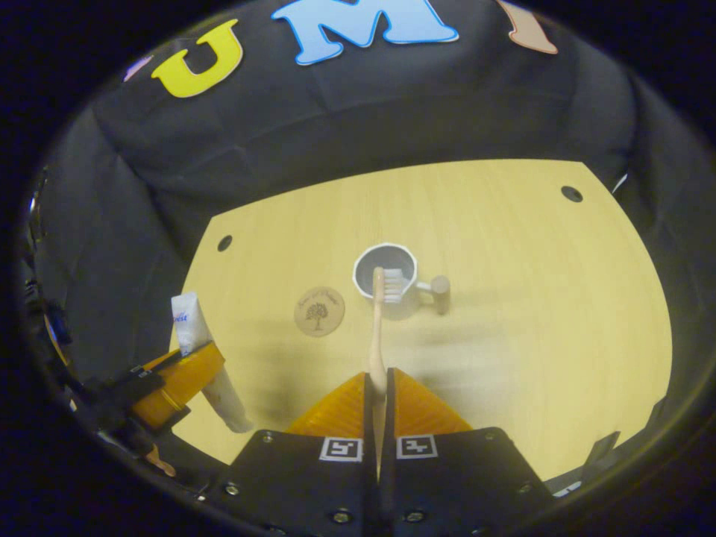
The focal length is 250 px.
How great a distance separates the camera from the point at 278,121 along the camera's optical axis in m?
0.48

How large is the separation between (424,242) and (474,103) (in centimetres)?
39.5

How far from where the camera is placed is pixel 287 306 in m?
0.42

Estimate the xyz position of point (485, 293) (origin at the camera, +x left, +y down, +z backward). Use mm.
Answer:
(-194, 43, -328)

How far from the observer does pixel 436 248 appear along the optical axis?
398 millimetres

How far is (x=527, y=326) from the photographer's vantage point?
10.89 inches

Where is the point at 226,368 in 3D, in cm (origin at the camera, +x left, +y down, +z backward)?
(26.6, 21.9, -38.4)

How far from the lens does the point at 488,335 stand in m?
0.29

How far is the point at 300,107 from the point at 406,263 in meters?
0.51

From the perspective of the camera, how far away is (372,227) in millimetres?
468

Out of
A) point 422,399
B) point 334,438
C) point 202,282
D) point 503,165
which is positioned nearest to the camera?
point 334,438

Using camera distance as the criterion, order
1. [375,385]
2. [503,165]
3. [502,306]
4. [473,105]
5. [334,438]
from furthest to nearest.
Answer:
[503,165], [473,105], [502,306], [375,385], [334,438]

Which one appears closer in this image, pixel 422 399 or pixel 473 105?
pixel 422 399

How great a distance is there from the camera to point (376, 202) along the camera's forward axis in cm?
50.5

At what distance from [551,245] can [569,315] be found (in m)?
0.15

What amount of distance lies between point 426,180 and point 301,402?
560 mm

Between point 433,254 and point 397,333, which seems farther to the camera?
point 433,254

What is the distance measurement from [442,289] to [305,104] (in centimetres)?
55.5

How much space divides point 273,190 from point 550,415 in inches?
35.16

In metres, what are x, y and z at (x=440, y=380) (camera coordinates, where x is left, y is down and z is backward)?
(-0.110, 0.175, -0.281)

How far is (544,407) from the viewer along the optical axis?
19.9cm

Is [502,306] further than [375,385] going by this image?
Yes

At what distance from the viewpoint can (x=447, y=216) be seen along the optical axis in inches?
16.84
